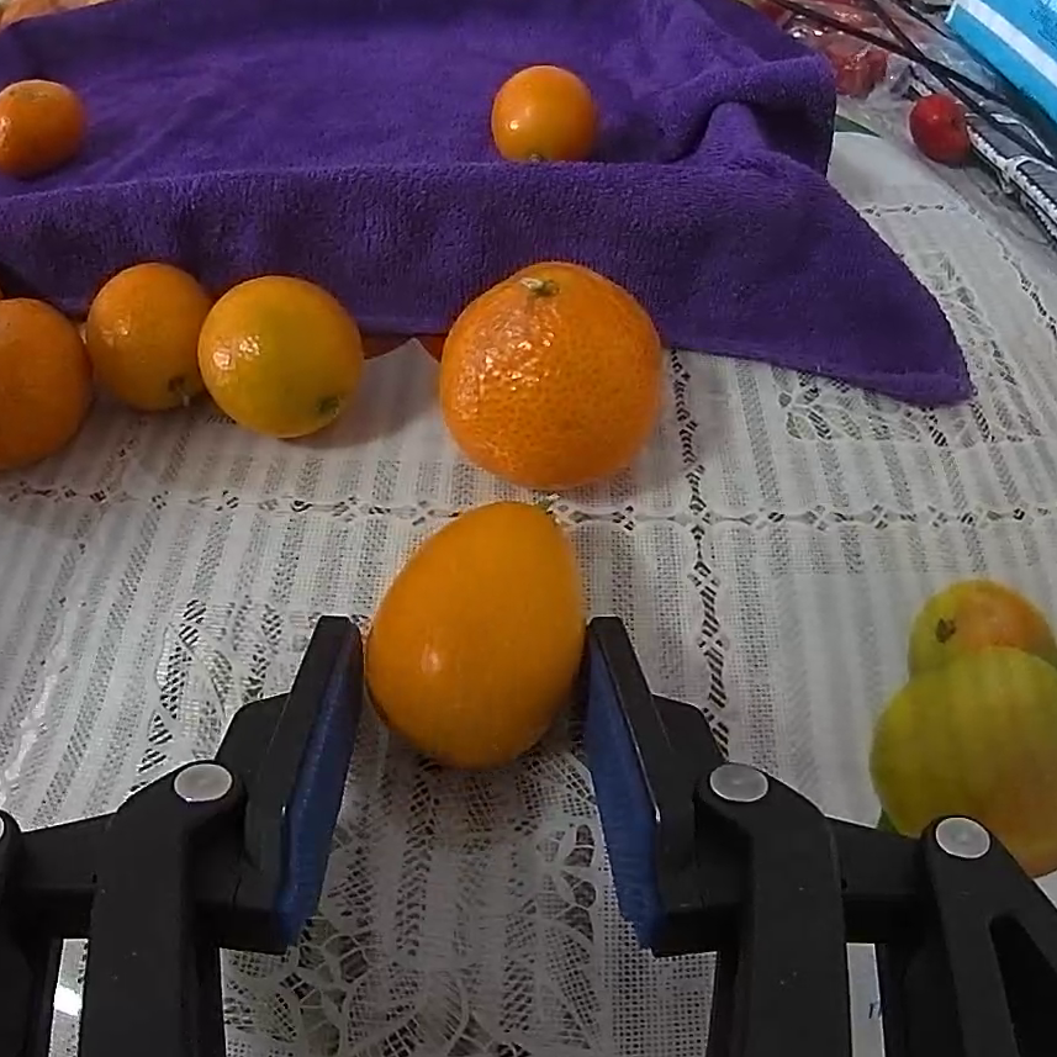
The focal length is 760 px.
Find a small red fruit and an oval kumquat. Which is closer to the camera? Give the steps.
Small red fruit: pixel (941, 127), depth ≈ 23.3 cm
Oval kumquat: pixel (475, 633), depth ≈ 10.1 cm
Depths: 10.1 < 23.3
Closer to the camera: oval kumquat
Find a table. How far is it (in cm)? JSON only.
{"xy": [84, 596], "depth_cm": 13.5}
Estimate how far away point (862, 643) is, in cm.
12.3
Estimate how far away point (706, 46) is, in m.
0.21
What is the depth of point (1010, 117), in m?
0.24
